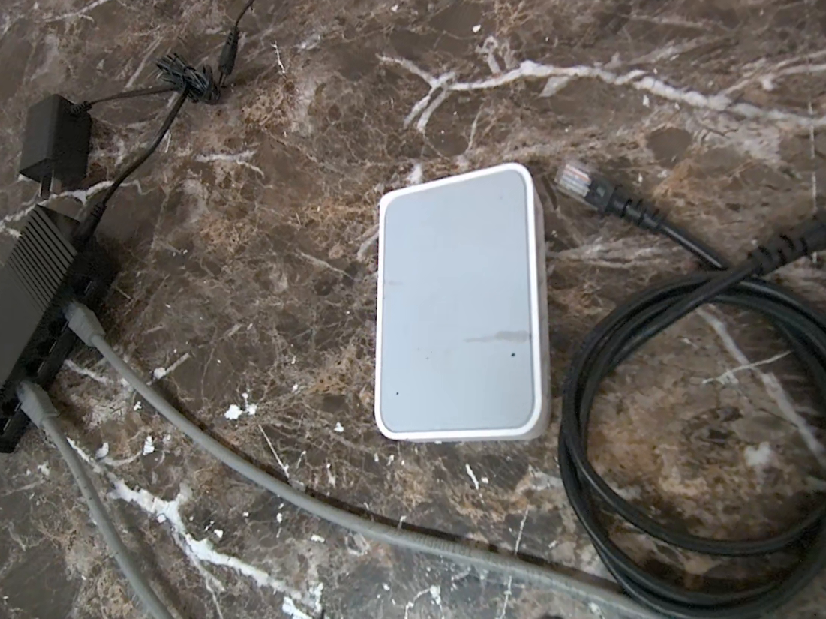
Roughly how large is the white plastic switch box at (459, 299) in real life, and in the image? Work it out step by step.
True size ≈ 10.4 cm
Opposite edges: (456, 176), (463, 440)
Size in the image = sqrt((463 - 456)^2 + (440 - 176)^2) = 264 px
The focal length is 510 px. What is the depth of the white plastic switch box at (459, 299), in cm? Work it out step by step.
Distance = focal length * true size / size in the image = 510 * 10.4 / 264 = 20.1 cm
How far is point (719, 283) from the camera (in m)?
0.173
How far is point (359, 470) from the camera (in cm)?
23.2
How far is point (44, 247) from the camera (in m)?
0.319
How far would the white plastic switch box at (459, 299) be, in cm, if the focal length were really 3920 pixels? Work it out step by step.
Distance = focal length * true size / size in the image = 3920 * 10.4 / 264 = 154.4 cm
